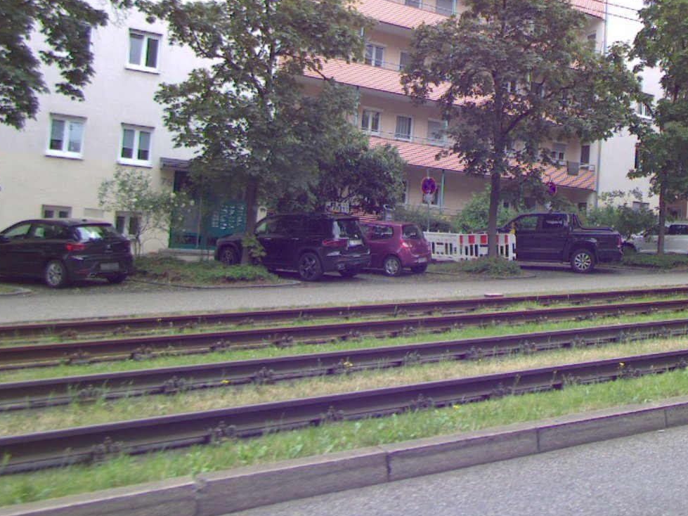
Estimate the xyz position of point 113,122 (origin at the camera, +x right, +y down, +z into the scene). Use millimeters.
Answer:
(-6825, -3922, 21540)

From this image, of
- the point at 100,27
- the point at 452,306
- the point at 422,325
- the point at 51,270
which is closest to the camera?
the point at 422,325

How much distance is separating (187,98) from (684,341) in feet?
49.0

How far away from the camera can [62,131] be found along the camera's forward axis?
21186 millimetres

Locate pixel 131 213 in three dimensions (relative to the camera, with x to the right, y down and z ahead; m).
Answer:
(-5.14, -1.08, 17.79)

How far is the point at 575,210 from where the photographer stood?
29.6m

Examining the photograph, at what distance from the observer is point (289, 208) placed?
23.9m

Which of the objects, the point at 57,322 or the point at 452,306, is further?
the point at 452,306

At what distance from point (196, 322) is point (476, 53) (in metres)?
10.8

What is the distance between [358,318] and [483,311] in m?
1.87

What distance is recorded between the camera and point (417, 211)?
85.9 ft

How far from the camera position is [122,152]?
2182 cm

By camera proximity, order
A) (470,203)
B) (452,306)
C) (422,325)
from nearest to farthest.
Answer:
(422,325), (452,306), (470,203)

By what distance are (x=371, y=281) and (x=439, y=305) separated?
6.14 meters

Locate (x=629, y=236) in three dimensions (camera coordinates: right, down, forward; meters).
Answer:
(10.68, -0.73, 24.84)

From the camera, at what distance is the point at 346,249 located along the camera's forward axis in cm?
1773

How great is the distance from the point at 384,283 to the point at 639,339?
8.38 meters

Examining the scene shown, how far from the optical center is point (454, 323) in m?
8.88

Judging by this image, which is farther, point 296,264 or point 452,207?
point 452,207

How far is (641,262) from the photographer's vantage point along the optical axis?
23.0 metres

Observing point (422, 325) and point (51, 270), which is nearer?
point (422, 325)

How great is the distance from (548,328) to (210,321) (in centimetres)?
411

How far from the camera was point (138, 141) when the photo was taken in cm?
2199
